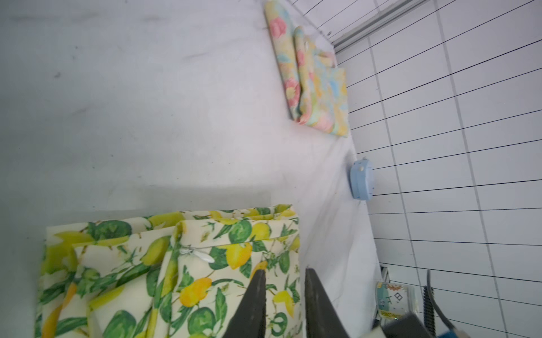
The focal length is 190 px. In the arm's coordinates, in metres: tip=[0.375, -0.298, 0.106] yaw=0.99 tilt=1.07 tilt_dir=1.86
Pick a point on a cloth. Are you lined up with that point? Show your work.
Cloth: pixel (155, 276)
Spot straight below the gripper: (204, 263)
Gap right in the image ≈ -0.027 m
Gap up in the image ≈ -0.005 m
Image right, in the arm's axes = (cos(yaw), sin(yaw)) = (cos(0.99), sin(0.99)) = (0.549, 0.836)
Image up, in the arm's axes = (-sin(yaw), cos(yaw)) = (-0.836, 0.549)
Move = gap right × image right + gap up × image up = -0.027 × (0.549, 0.836) + (-0.005) × (-0.836, 0.549) = (-0.011, -0.025) m
Target = tip + move = (0.375, -0.298) + (-0.011, -0.025) = (0.364, -0.323) m
Distance to move = √((-0.011)² + (-0.025)²) = 0.027 m
Lined up (within 0.02 m)? 0.027 ≥ 0.02, so no
